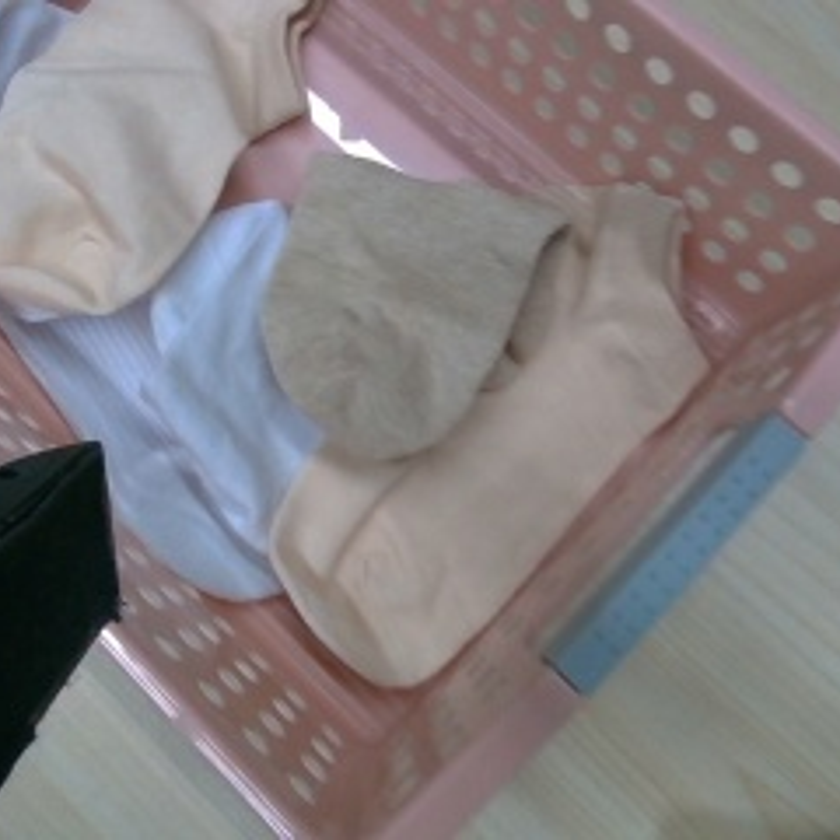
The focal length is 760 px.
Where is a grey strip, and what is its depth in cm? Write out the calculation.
Position in the image: (684, 554)
Endpoints: (563, 678), (787, 423)
Apparent span = √((787 − 563)² + (678 − 423)²) = 339 px
Actual span ≈ 7.8 cm
Distance from the camera = focal length × actual span / apparent span = 760 × 7.8 / 339 = 17.5 cm
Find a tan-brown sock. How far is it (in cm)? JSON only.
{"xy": [400, 306], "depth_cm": 24.9}
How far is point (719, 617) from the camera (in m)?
0.250
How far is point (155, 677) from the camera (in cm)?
16.6
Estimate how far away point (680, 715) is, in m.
0.244
